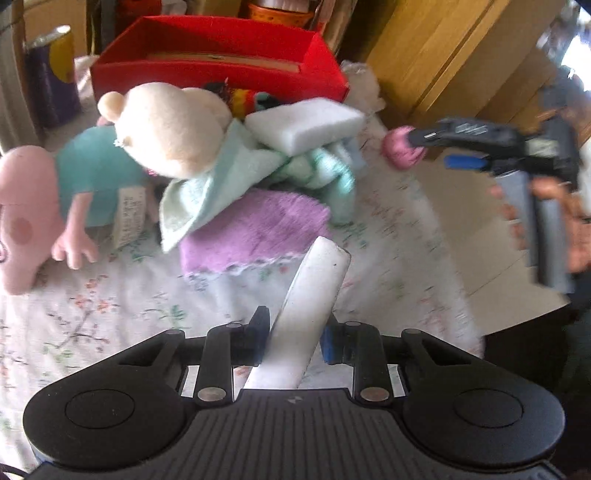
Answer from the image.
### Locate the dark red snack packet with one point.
I don't see the dark red snack packet anywhere in the frame.

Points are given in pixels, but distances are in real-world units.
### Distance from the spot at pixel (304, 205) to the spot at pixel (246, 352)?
~11.6 centimeters

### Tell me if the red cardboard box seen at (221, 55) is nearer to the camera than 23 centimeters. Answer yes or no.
No

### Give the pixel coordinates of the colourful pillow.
I can't see the colourful pillow here.

